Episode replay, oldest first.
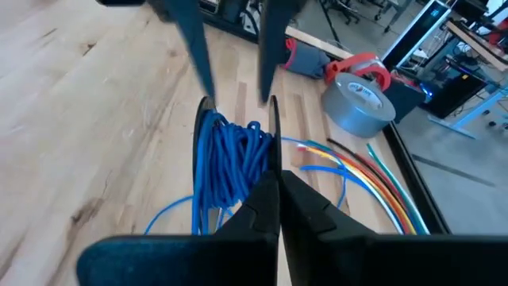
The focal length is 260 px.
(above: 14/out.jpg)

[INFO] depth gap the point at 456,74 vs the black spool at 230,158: 2.61 metres
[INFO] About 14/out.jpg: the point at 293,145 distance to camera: 0.39 metres
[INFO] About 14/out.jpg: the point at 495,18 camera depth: 2.84 metres
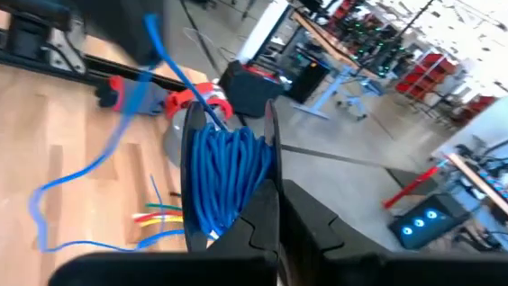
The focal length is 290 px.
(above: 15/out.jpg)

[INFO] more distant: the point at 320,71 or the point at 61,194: The point at 320,71
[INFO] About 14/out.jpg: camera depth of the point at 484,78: 2.54 metres
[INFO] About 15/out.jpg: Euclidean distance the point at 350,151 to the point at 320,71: 1.02 metres
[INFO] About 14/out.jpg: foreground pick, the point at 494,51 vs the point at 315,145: The point at 315,145
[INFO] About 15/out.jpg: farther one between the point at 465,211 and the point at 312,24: The point at 312,24
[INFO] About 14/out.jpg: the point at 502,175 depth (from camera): 2.55 metres
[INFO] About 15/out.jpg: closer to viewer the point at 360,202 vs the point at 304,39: The point at 360,202
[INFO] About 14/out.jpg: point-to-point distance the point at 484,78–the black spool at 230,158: 3.42 metres
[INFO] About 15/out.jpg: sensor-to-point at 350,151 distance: 3.51 metres
